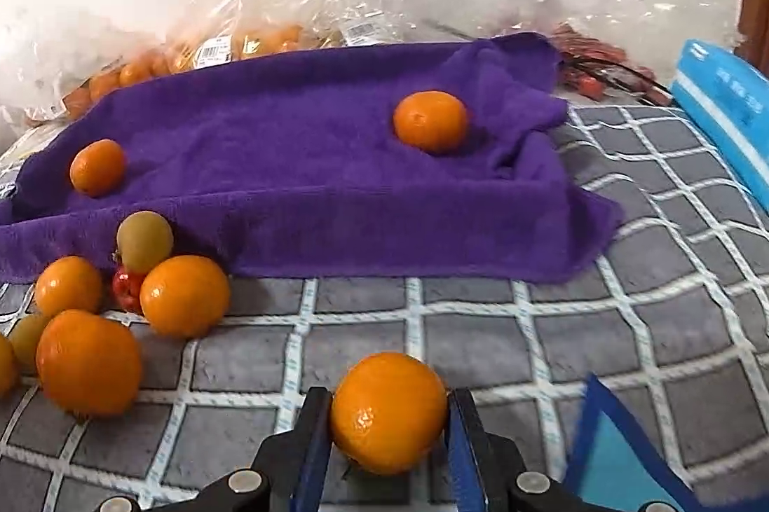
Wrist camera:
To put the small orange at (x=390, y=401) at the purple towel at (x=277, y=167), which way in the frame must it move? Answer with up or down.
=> up
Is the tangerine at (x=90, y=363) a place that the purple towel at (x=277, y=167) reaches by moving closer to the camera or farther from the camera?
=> closer
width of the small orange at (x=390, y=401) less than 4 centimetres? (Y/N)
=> Y
